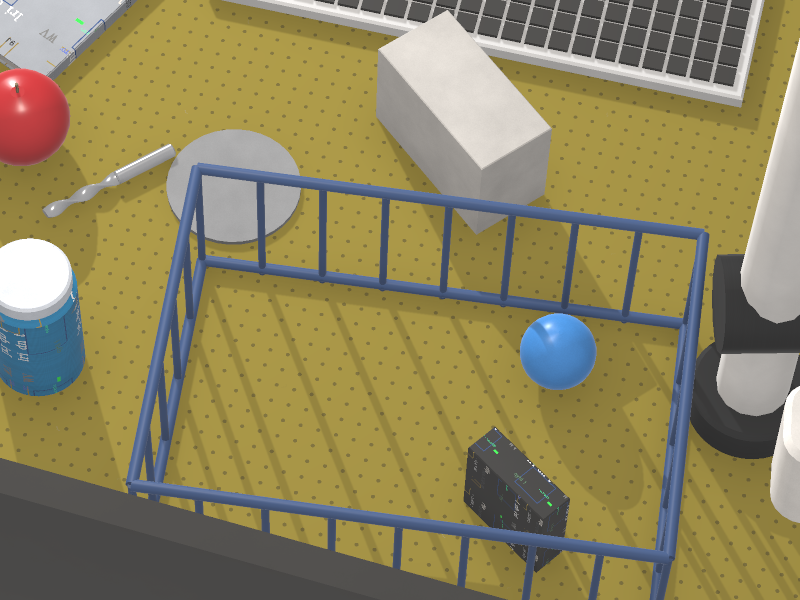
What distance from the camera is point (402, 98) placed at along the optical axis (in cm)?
243.8

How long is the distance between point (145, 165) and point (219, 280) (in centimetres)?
11.4

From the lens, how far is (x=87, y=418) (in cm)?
236.2

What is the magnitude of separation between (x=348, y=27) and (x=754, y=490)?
51.0cm

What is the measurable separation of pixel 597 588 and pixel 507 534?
90 millimetres

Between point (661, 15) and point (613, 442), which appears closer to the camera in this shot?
point (613, 442)

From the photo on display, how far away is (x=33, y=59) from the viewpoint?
251.2cm

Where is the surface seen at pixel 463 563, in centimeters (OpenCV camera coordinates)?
(4.4, 18.2, 221.0)

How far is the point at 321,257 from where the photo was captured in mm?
2395

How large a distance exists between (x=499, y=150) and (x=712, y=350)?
217 millimetres

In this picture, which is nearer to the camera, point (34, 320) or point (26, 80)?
point (34, 320)

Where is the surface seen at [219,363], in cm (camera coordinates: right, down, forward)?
(-13.5, 4.7, 238.9)

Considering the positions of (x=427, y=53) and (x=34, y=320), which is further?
(x=427, y=53)

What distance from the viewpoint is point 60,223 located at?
2.449m

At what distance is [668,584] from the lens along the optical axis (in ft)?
7.557

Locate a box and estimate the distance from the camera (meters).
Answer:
(461, 118), 2.397 meters

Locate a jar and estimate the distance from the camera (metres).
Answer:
(39,319), 2.279 metres

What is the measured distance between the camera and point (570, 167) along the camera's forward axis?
248.7 cm

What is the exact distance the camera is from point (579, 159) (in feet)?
8.173
